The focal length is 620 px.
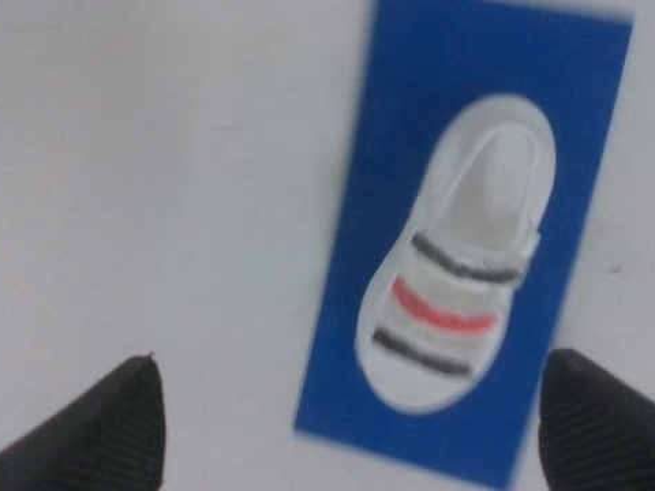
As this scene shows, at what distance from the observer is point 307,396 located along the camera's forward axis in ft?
0.927

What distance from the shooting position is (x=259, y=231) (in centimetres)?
28.3

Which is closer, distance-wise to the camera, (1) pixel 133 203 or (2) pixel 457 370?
(2) pixel 457 370

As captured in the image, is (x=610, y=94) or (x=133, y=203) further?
(x=133, y=203)

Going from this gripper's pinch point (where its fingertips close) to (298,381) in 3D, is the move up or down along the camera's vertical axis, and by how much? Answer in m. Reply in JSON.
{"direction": "down", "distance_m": 0.034}

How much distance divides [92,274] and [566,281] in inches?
8.60

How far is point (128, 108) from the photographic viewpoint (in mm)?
289

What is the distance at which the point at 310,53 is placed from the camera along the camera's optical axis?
26.7cm

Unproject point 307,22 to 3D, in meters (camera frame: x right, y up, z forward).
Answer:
(-0.008, 0.096, 0.266)

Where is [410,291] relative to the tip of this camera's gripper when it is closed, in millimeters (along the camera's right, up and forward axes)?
(28, 10, 133)

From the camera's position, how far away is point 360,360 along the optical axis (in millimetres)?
272

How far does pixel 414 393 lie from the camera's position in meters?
0.266

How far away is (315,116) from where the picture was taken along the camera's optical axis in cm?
27.1

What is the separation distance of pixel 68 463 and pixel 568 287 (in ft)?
0.747

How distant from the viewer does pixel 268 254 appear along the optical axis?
0.284 metres

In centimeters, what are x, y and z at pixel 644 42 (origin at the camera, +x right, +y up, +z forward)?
(12.8, 8.2, 24.9)

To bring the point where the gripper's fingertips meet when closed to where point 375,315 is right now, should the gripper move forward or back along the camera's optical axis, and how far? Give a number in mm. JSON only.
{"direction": "forward", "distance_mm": 142}

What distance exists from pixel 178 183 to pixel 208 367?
88 millimetres

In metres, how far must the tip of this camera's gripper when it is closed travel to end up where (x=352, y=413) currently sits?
0.169

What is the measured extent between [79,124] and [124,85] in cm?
2.9

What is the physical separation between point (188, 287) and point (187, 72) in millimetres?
98

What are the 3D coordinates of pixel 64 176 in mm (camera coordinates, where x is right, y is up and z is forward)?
(-125, 33, 298)

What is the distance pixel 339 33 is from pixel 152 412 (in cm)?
19.7

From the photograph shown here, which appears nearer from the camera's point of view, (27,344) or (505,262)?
(505,262)

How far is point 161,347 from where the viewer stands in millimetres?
296
